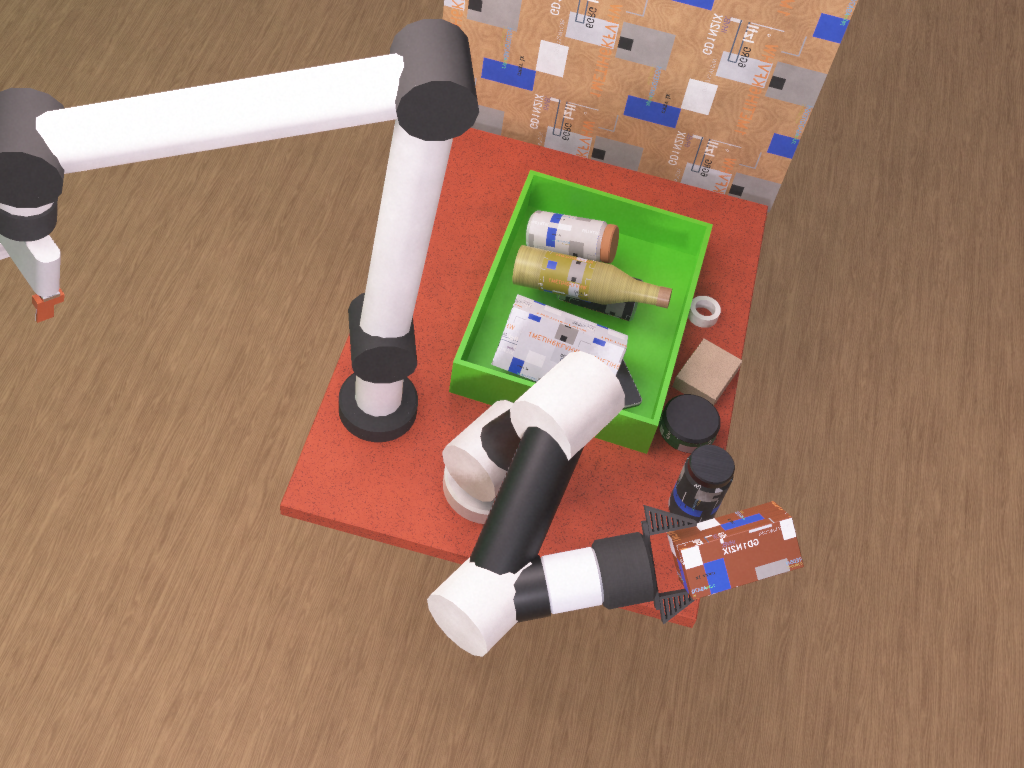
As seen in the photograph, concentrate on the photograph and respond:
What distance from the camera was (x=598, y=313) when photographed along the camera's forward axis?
6.576 feet

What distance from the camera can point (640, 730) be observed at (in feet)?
8.472

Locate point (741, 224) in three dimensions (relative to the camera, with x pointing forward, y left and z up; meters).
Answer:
(2.151, -0.379, 0.264)

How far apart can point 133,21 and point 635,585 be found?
266.5 centimetres

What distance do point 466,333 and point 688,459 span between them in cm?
36.7

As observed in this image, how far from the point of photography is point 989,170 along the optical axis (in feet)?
11.884

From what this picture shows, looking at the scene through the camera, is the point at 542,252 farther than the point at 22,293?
No

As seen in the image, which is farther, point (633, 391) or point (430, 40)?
point (633, 391)

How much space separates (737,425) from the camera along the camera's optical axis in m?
3.029

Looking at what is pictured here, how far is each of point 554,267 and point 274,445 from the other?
1.154m

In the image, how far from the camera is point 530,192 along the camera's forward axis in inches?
82.21

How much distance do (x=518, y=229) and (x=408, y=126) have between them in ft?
2.461

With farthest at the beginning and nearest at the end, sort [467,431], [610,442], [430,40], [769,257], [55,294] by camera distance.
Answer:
[769,257]
[610,442]
[467,431]
[55,294]
[430,40]

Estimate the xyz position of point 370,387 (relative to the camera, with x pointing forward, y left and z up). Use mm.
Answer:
(1758, 191, -5)

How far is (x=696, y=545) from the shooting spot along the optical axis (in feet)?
4.902

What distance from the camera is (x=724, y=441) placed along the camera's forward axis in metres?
1.901

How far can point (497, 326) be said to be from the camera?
196.7 cm
